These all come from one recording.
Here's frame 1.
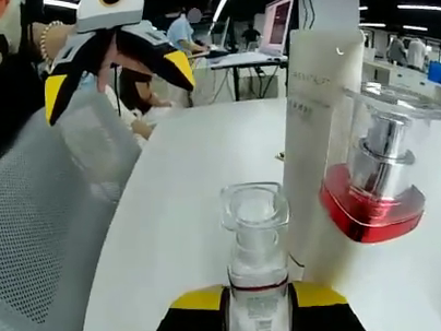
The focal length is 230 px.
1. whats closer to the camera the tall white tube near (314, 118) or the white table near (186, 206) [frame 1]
The tall white tube.
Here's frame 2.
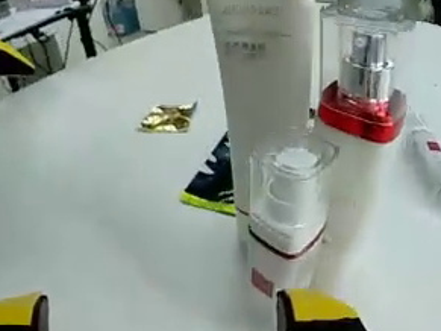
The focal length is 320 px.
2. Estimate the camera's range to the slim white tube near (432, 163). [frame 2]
Roughly 24.7 centimeters.
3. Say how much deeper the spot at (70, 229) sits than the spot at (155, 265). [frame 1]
Roughly 4.1 centimeters.
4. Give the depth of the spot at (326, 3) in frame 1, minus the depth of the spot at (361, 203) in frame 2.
331.4 centimeters.
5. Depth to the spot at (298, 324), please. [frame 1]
Roughly 6.5 centimeters.
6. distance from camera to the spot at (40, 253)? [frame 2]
Roughly 23.3 centimeters.
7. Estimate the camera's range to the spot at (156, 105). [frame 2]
Roughly 43.6 centimeters.
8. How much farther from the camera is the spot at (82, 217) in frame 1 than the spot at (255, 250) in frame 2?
13.8 centimeters.
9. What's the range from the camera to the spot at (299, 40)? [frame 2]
Roughly 13.7 centimeters.
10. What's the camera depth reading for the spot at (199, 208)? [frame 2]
Roughly 26.9 centimeters.
